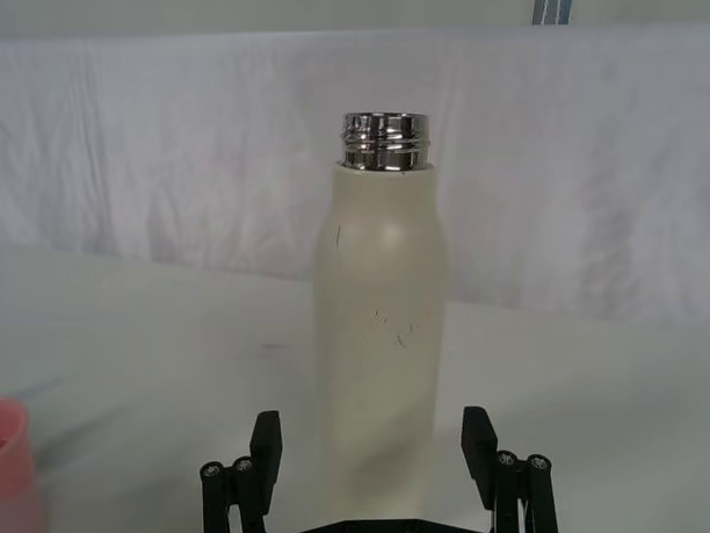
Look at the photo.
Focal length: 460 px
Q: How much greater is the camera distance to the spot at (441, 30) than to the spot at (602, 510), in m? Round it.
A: 0.25m
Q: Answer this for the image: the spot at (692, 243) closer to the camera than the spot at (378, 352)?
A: No
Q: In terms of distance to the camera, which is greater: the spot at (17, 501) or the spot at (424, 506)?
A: The spot at (424, 506)
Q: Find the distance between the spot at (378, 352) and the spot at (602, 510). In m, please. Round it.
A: 0.19m
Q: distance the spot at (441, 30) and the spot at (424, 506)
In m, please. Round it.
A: 0.48m
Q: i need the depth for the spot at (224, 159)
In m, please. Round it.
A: 0.64m
